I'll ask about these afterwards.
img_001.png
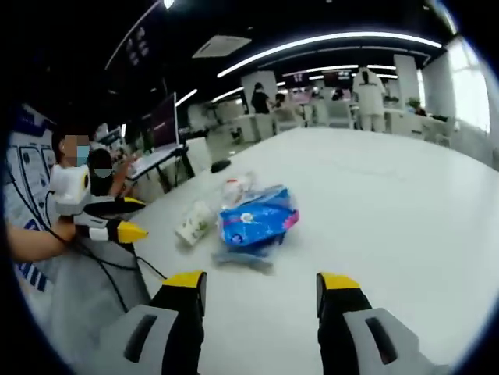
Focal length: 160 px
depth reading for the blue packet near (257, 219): 27.0 centimetres.
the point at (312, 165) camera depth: 52.3 centimetres.
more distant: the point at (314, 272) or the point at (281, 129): The point at (281, 129).
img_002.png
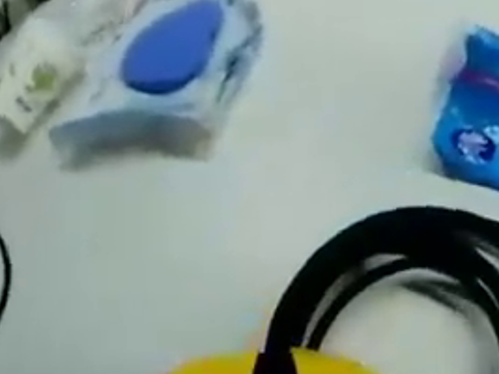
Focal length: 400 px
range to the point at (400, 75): 19.9 centimetres.
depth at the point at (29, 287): 18.9 centimetres.
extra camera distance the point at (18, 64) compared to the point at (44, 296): 7.2 centimetres.
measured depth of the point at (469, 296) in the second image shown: 12.1 centimetres.
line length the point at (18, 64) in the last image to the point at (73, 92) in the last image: 5.9 centimetres.
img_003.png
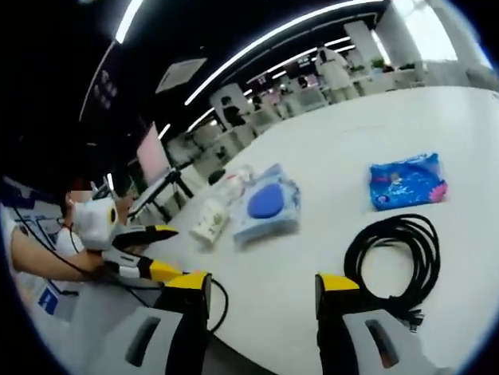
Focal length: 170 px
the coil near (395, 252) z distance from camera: 11.8 centimetres.
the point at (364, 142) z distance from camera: 33.1 centimetres.
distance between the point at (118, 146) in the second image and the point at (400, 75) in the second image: 17.2 centimetres.
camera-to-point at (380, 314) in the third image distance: 4.0 centimetres.
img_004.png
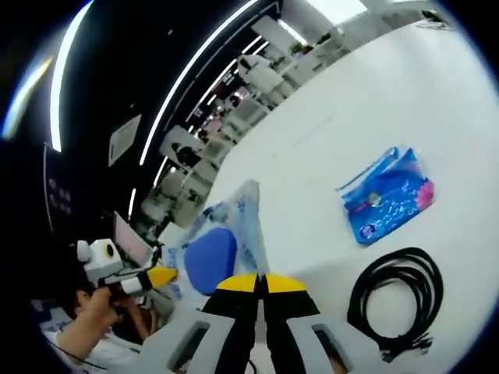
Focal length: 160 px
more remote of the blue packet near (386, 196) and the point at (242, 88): The point at (242, 88).
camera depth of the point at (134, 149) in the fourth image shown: 340.2 centimetres.
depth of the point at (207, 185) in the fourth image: 390.6 centimetres.
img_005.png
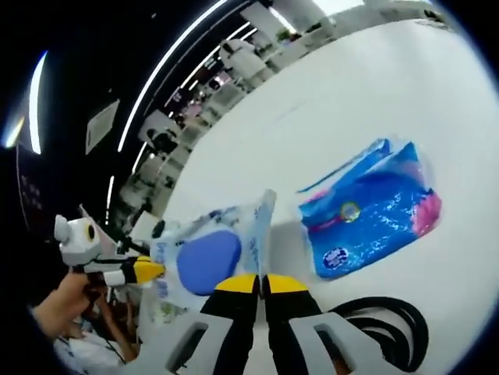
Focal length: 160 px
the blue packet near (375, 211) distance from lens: 11.7 centimetres.
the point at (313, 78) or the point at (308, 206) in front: The point at (308, 206).
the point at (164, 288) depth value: 18.7 centimetres.
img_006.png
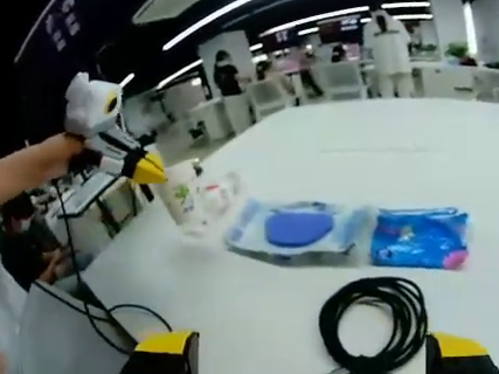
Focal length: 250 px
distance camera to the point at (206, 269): 37.1 centimetres.
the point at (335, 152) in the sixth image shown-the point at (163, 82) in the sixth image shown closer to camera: The point at (335, 152) in the sixth image shown.
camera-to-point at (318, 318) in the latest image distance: 21.4 centimetres.
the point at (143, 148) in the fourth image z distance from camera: 373.5 centimetres.
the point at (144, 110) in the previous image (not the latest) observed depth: 352.7 centimetres.
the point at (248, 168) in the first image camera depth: 61.8 centimetres.
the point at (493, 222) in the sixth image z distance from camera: 21.5 centimetres.
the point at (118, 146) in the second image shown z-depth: 23.6 centimetres.
